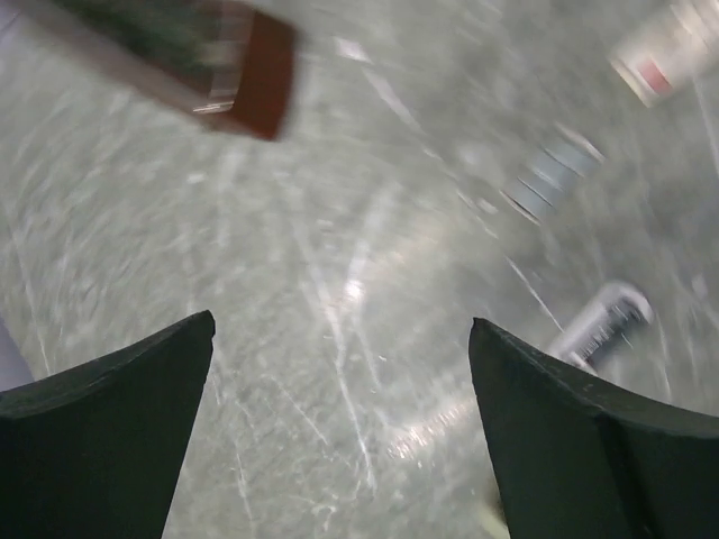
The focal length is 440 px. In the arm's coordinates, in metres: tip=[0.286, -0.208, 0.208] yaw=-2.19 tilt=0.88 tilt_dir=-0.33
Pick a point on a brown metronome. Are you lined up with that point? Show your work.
Brown metronome: at (216, 58)
Going straight down, the gripper lands at: (436, 284)
Gap right in the image: about -0.140 m
Gap up in the image: about 0.155 m
Image right, in the arm's axes = (cos(yaw), sin(yaw)) = (cos(-2.19), sin(-2.19)) = (-0.580, -0.814)
Image up, in the arm's axes = (-sin(yaw), cos(yaw)) = (0.814, -0.580)
Move = gap right * image right + gap up * image up = -0.140 * (-0.580, -0.814) + 0.155 * (0.814, -0.580) = (0.207, 0.024) m
Target = tip + move = (0.286, -0.208) + (0.207, 0.024) = (0.493, -0.184) m
Length of the move = sqrt(0.207^2 + 0.024^2) = 0.208 m
Lined up (within 0.02 m)? 0.208 >= 0.02, so no
